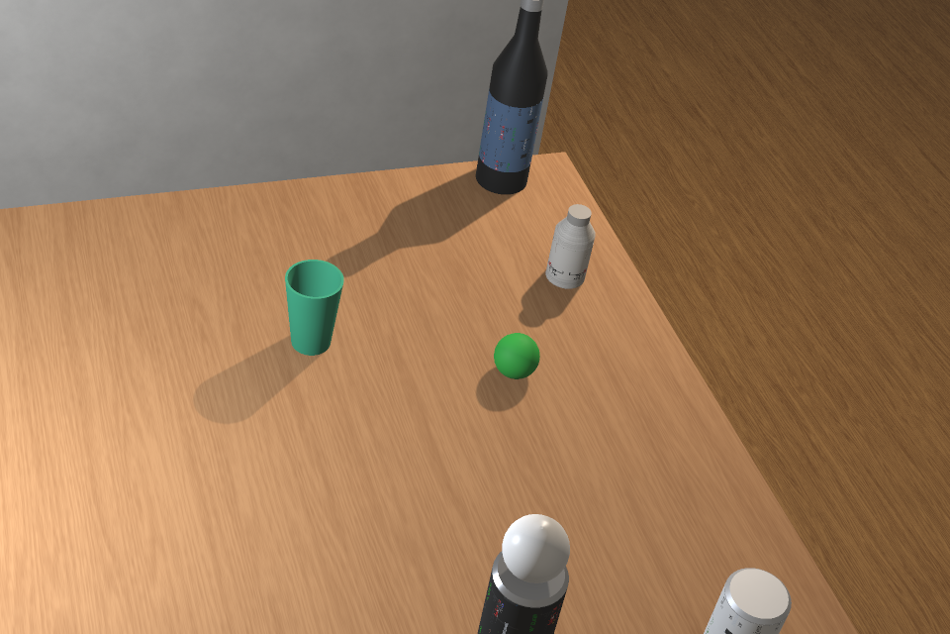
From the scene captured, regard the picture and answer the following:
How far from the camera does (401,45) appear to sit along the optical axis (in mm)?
1888

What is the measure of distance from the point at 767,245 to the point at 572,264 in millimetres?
1632

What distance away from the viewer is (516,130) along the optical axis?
1811 mm

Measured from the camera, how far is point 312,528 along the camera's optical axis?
55.87 inches

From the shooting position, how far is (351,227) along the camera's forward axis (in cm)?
179.3

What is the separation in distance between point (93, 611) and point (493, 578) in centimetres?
45.1

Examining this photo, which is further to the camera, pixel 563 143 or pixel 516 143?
pixel 563 143

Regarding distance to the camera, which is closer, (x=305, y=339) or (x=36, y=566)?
(x=36, y=566)

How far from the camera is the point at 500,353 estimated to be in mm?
1592

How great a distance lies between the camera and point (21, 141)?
1.796 metres

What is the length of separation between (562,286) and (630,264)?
0.381 feet

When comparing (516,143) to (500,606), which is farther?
(516,143)

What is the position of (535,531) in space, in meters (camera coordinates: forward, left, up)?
(1.075, -0.050, -0.175)

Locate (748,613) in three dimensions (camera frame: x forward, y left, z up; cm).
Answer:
(126.0, -26.2, -28.4)

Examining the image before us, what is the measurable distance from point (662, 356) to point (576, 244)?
0.182 metres

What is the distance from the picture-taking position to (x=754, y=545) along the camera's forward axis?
1479 mm

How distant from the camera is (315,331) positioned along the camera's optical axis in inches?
61.93
